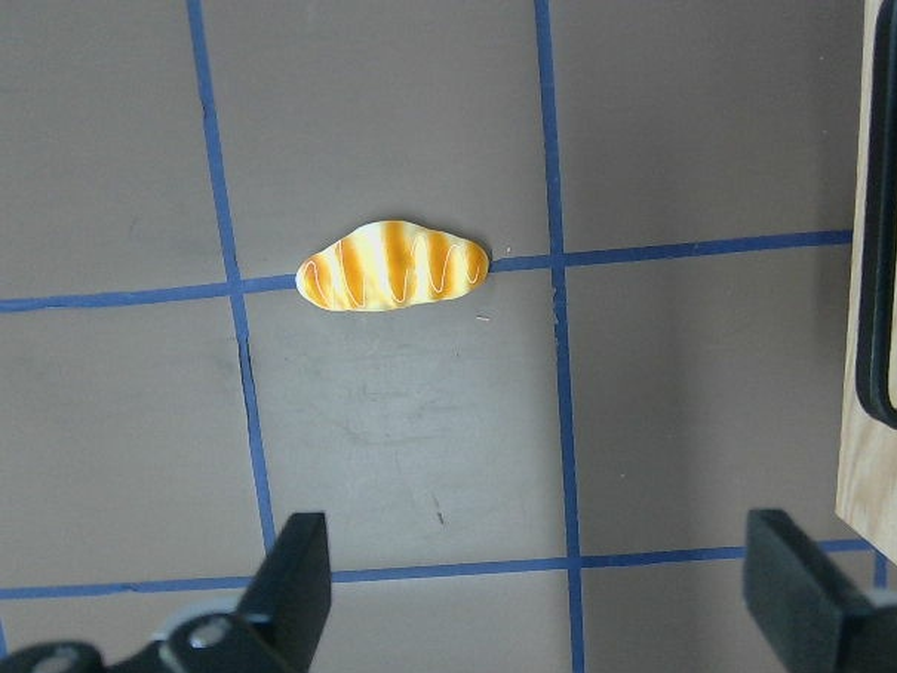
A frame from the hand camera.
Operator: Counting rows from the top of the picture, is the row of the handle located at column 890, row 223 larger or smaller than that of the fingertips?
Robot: Smaller.
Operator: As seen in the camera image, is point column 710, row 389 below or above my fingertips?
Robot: Above.
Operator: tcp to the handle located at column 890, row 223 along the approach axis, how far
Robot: About 0.123 meters.
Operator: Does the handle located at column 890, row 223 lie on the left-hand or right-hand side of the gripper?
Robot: Right.
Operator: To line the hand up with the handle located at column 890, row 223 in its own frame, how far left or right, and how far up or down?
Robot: 0.139 meters to the right and 0.065 meters up.
